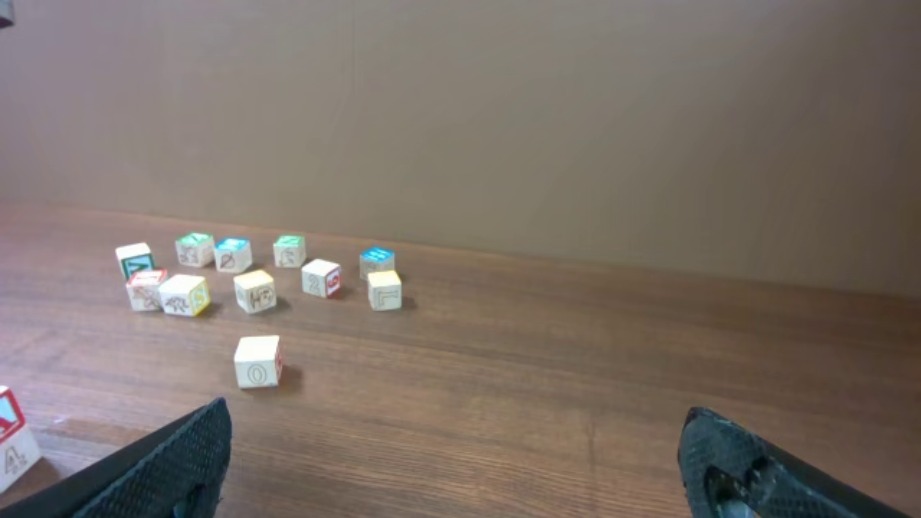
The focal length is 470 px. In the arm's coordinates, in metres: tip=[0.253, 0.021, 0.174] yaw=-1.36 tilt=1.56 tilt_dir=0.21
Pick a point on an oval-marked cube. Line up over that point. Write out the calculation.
Oval-marked cube: at (183, 295)
Spot straight below the gripper: below the picture
Offset right in the picture ≈ -0.253 m
Offset up in the picture ≈ 0.316 m
Picture right, in the arm's axes = (cos(yaw), sin(yaw)) = (cos(-1.36), sin(-1.36)) = (0.209, -0.978)
Picture up, in the arm's axes = (-sin(yaw), cos(yaw)) = (0.978, 0.209)
Move = offset right · picture right + offset up · picture up = -0.253 · (0.209, -0.978) + 0.316 · (0.978, 0.209) = (0.256, 0.313) m
Goal = tip + move = (0.253, 0.021) + (0.256, 0.313) = (0.509, 0.334) m
Distance to move = √(0.256² + 0.313²) = 0.404 m
Lined up before moving (within 0.02 m)? 0.404 ≥ 0.02, so no
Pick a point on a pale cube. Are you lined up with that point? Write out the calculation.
Pale cube: at (384, 287)
Spot straight below the gripper: below the picture
Offset right in the picture ≈ -0.065 m
Offset up in the picture ≈ 0.351 m
Picture right, in the arm's axes = (cos(yaw), sin(yaw)) = (cos(-1.36), sin(-1.36)) = (0.209, -0.978)
Picture up, in the arm's axes = (-sin(yaw), cos(yaw)) = (0.978, 0.209)
Move = offset right · picture right + offset up · picture up = -0.065 · (0.209, -0.978) + 0.351 · (0.978, 0.209) = (0.330, 0.137) m
Goal = tip + move = (0.253, 0.021) + (0.330, 0.137) = (0.583, 0.158) m
Distance to move = √(0.330² + 0.137²) = 0.357 m
Lined up (within 0.02 m)? 0.357 ≥ 0.02, so no
